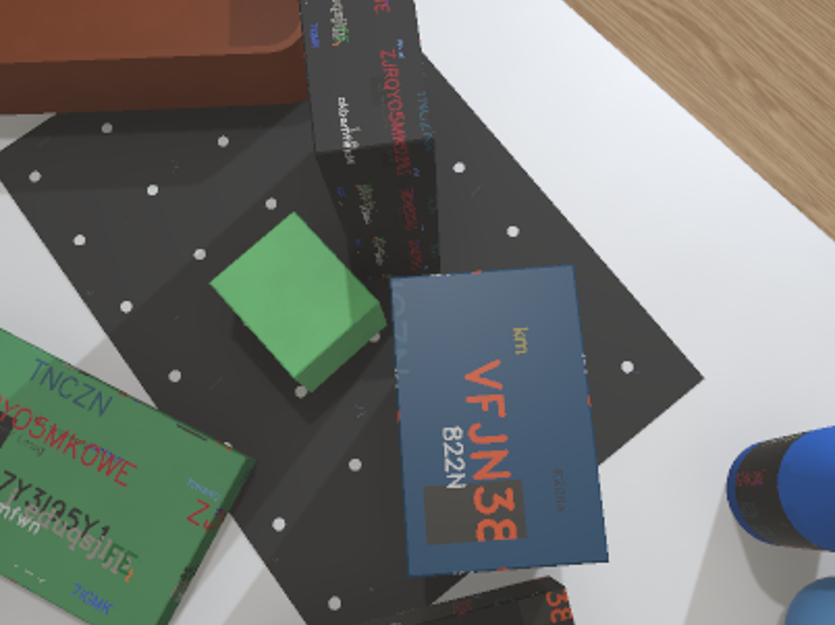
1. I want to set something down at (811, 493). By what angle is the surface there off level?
~60 deg.
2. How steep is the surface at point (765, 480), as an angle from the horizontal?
~90 deg.
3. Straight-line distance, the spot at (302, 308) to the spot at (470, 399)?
~6 in.
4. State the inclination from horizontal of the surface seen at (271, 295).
~0 deg.
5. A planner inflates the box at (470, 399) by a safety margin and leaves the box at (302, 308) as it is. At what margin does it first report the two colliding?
~1 in.
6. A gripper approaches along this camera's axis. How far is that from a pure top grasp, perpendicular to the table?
~13 deg.
